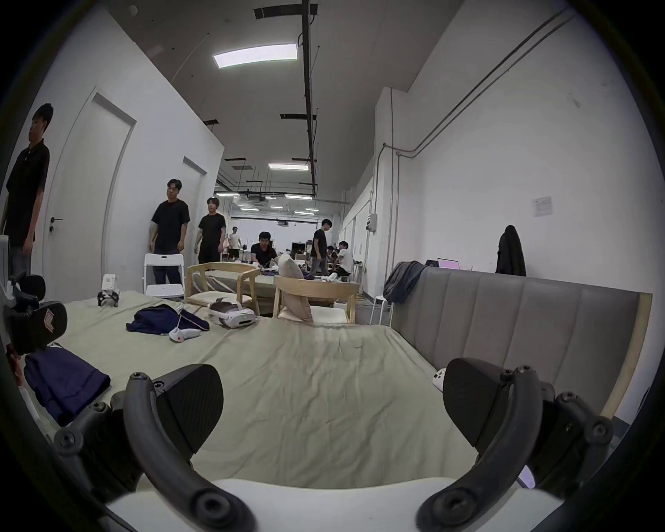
Depth to the spot at pixel x=382, y=410, please. Report lengths in m. Digits only.
Answer:
0.41
From where this photo was taken, how far away is the spot at pixel x=261, y=116 in m? Digits only.
Answer:
4.74
Depth-wise, the spot at pixel x=364, y=215 or the spot at pixel x=285, y=143: which comes first?
Answer:
spot at pixel x=364, y=215
Estimate the distance from the camera to the spot at pixel x=421, y=177. Report lengths in m. Digits only.
Answer:
3.34
If I drew a straight line from the spot at pixel x=421, y=177 to the spot at pixel x=261, y=116, how long would it be in m? Digits only.
Answer:
5.14
If I'm looking through this camera, how far away is the spot at pixel x=268, y=202 in m? Digits only.
Answer:
7.31
